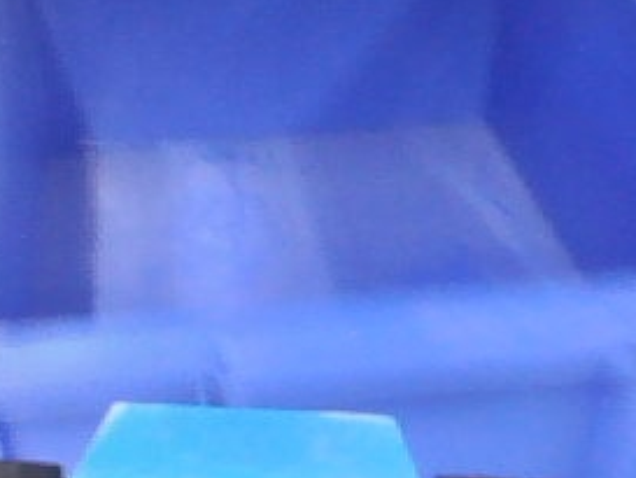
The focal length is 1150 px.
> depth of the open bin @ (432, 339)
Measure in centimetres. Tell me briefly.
Seen from the camera, the open bin @ (432, 339) lies at a depth of 33.8 centimetres.
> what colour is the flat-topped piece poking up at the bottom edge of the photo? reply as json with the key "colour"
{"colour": "light blue"}
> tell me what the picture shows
a blurry close-up of an empty-looking blue bin with sloping walls and a rounded rim, with a lighter blue flat piece at the bottom of the frame.
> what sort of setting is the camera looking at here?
it's looking into what seems to be the inside of a blue bin.
